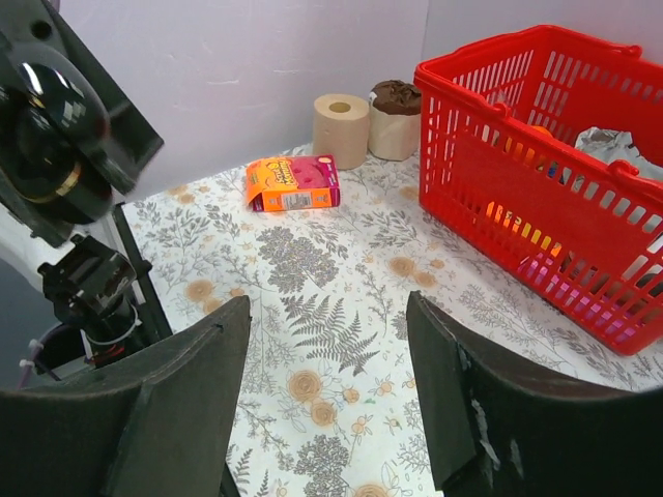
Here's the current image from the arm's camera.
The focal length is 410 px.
* **the spot at pixel [237, 182] observed depth:** 766 mm
* **nearer item, the spot at pixel [240, 71] vs the spot at pixel [463, 275]:** the spot at pixel [463, 275]
* **deeper of the spot at pixel [333, 141] and the spot at pixel [142, 410]:** the spot at pixel [333, 141]
* **estimated depth of the spot at pixel [580, 110]:** 674 mm
* **the spot at pixel [345, 256] distance to camera:** 639 mm
* **3D distance between the spot at pixel [580, 110] and the spot at pixel [463, 275]:** 356 mm
